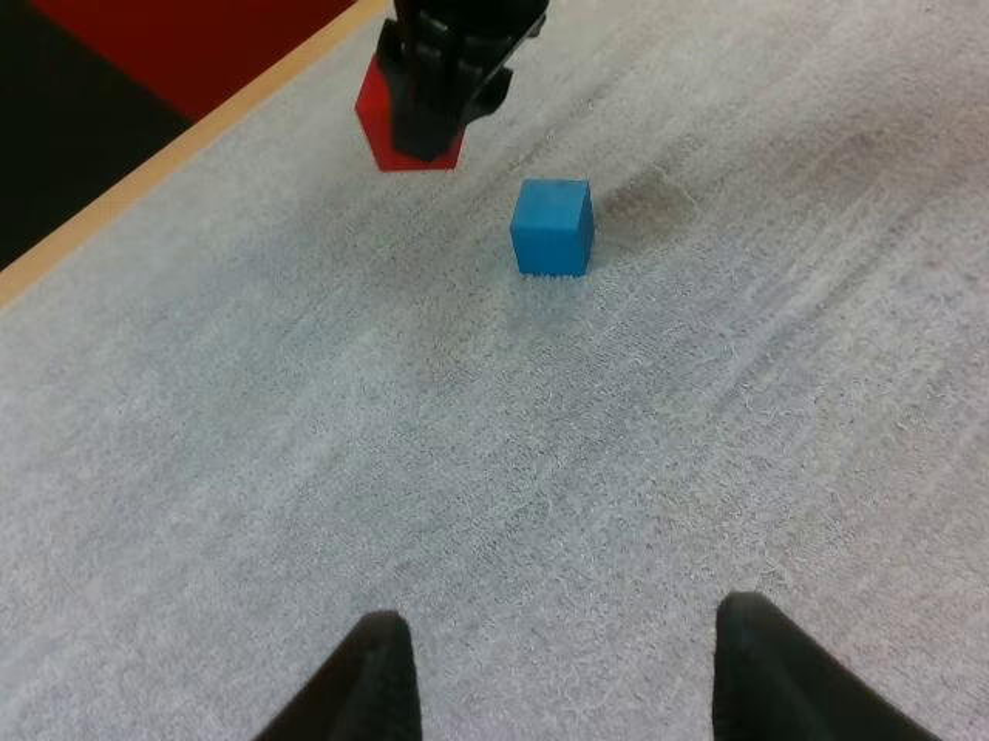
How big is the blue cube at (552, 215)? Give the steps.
Physical size ≈ 5.4 cm
Opposite edges: (552, 179), (552, 275)
Size in pixels = 275 - 179 = 96 px
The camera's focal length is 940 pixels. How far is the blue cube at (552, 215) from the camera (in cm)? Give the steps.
Depth = focal length * physical size / size in pixels = 940 * 5.4 / 96 = 52.9 cm
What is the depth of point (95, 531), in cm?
49.7
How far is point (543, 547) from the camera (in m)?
0.44
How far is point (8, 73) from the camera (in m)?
0.89
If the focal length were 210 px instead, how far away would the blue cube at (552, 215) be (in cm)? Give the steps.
Depth = focal length * physical size / size in pixels = 210 * 5.4 / 96 = 11.8 cm
